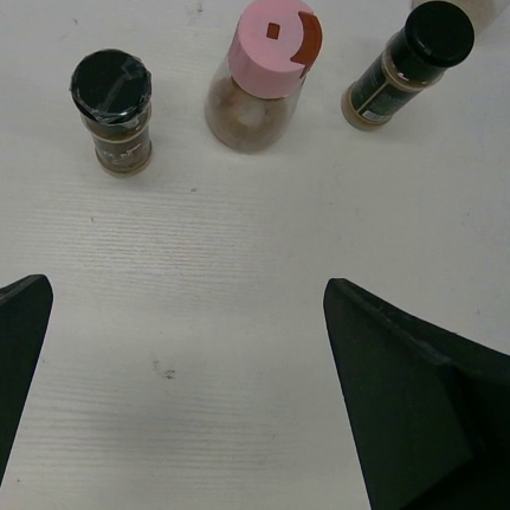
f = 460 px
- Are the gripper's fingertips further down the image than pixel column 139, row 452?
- No.
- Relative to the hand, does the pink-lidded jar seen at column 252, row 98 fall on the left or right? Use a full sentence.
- Relative to the gripper, the pink-lidded jar seen at column 252, row 98 is on the right.
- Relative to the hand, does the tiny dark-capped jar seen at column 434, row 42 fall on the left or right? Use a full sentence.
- Relative to the gripper, the tiny dark-capped jar seen at column 434, row 42 is on the right.
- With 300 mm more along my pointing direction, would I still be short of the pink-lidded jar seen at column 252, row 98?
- No.
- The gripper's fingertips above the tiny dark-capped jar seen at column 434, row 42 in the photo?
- No.
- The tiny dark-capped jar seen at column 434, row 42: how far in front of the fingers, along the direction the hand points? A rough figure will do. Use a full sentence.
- The approach-axis offset between the TCP and the tiny dark-capped jar seen at column 434, row 42 is 16 cm.
